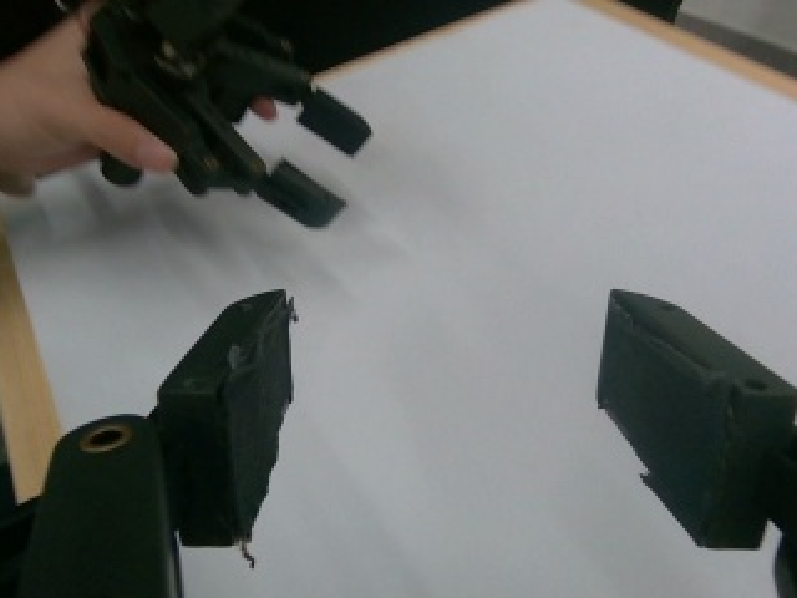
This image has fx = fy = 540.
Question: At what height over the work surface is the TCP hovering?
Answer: 135 millimeters

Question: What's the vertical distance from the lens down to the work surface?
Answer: 229 millimeters

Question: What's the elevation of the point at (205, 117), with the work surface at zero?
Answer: 85 millimeters

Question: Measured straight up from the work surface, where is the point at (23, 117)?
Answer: 78 millimeters

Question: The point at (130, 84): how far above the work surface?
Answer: 100 millimeters

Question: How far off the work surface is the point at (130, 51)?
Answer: 109 millimeters

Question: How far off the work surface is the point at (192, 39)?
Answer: 106 millimeters

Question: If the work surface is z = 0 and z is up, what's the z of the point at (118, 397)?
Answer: 0 millimeters

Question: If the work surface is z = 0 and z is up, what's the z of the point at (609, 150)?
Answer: 0 millimeters

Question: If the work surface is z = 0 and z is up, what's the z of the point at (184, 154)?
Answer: 76 millimeters

